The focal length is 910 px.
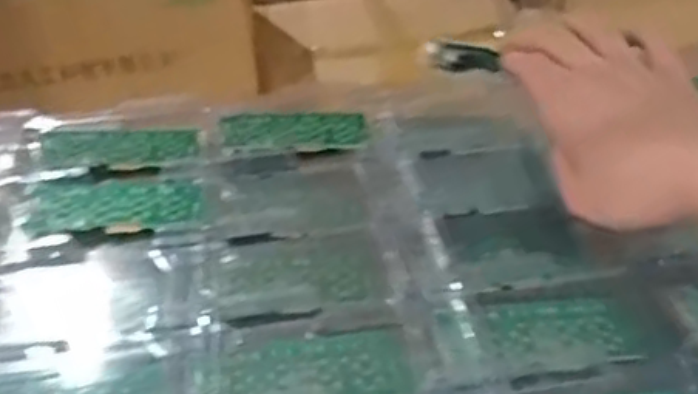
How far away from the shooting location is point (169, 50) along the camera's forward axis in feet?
5.05

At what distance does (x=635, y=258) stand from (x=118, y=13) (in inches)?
47.67

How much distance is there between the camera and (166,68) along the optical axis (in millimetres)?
1549

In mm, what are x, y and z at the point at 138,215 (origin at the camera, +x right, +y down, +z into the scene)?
(-115, 10, 510)

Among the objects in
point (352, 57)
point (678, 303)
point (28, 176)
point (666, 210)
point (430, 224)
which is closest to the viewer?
point (666, 210)

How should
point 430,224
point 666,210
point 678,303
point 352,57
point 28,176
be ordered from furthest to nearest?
point 352,57
point 28,176
point 430,224
point 678,303
point 666,210

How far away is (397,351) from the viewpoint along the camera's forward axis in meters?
0.42

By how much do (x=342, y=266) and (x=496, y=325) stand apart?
3.77 inches

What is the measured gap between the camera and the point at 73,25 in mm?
1495

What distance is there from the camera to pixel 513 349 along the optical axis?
16.02 inches

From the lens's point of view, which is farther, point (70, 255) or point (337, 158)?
point (337, 158)

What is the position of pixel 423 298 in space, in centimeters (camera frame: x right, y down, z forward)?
(3.7, 5.0, 43.9)

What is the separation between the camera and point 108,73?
1.53 metres

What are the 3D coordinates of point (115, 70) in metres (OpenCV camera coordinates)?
(-0.381, -0.207, 1.537)

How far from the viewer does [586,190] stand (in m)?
0.41

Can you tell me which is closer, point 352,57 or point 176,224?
point 176,224

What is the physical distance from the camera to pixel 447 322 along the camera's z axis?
0.42 metres

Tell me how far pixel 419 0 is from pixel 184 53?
673mm

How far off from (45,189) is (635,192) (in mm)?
328

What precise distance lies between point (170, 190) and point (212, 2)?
3.389 feet

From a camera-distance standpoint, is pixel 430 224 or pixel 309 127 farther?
pixel 309 127

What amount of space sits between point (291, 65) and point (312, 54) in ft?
0.26

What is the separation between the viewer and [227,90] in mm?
1569
